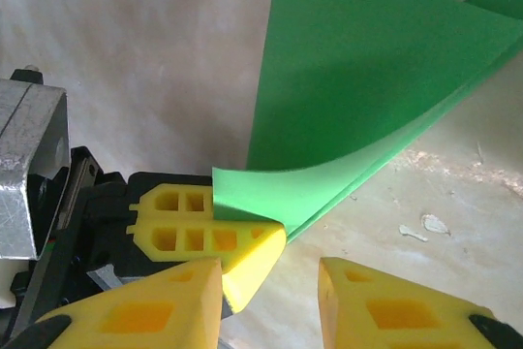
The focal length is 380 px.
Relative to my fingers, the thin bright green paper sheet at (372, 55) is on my right.
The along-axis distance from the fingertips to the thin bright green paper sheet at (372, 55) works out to 2.1 inches.
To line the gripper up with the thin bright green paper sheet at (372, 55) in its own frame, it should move 1.3 inches to the right and 1.6 inches up.
